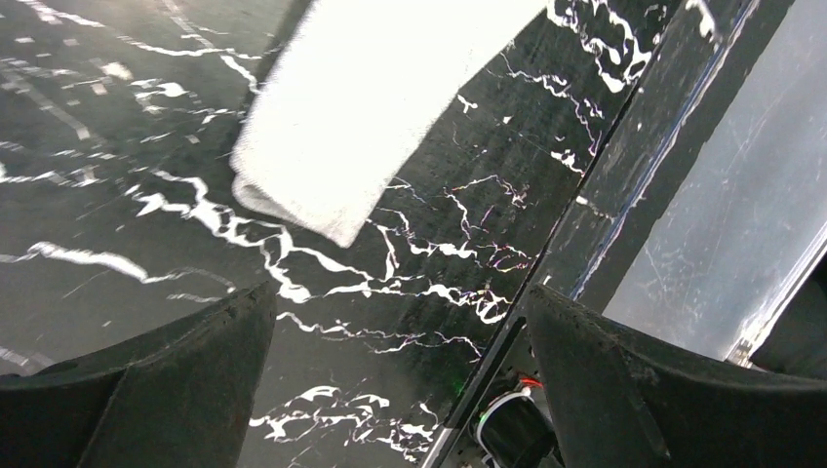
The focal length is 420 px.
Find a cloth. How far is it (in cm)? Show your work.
Position in the image: (380, 58)
Opposite edges: (299, 25), (427, 129)
Size in the image = √((427 − 299)² + (129 − 25)²) = 165 px
Physical size ≈ 9.1 cm
Distance = focal length × physical size / size in the image = 420 × 9.1 / 165 = 23.2 cm
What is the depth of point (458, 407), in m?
0.397
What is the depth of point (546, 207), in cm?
33.3
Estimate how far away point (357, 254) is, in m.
0.274
